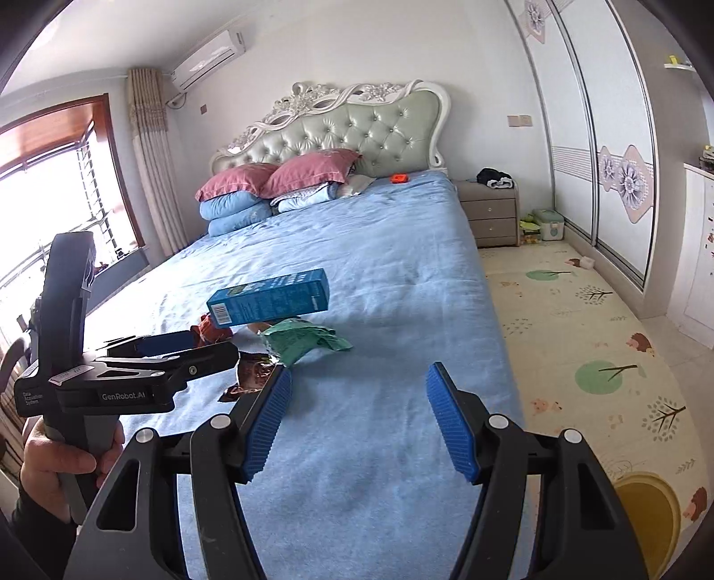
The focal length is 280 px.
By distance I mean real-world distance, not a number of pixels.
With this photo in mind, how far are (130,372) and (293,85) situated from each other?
2376 millimetres

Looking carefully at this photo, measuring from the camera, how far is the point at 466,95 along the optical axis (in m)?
1.445

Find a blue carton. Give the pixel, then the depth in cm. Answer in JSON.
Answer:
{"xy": [270, 296], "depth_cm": 35.1}

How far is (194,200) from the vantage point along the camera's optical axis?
227.9 cm

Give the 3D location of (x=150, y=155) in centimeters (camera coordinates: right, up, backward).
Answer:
(-184.0, 129.7, -168.8)

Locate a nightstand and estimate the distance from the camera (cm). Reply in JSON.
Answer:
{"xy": [491, 214], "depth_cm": 155.8}

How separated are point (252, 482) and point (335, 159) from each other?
1.687 meters

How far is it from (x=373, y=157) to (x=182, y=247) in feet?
6.036

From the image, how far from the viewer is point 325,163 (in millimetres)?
1505

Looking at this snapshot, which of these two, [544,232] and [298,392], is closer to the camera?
[298,392]

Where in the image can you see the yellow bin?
(646, 512)

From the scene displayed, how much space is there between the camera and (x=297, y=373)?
1.007 feet

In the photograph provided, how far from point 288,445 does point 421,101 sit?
6.687 ft

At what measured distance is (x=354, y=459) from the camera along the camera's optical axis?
19.6 cm

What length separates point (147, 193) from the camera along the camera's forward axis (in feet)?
5.816

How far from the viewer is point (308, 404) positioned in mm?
260

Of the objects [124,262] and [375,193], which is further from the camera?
[124,262]

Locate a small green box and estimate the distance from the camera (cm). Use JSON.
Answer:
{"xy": [546, 225], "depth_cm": 154.7}

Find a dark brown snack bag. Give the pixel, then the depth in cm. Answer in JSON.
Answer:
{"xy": [251, 372], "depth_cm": 29.7}

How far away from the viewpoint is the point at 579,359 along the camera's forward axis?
729mm

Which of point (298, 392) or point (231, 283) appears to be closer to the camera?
point (298, 392)

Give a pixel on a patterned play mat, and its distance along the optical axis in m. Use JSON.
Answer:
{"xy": [580, 357], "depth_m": 0.735}

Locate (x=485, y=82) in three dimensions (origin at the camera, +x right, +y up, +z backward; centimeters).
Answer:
(94.2, 157.3, -134.2)
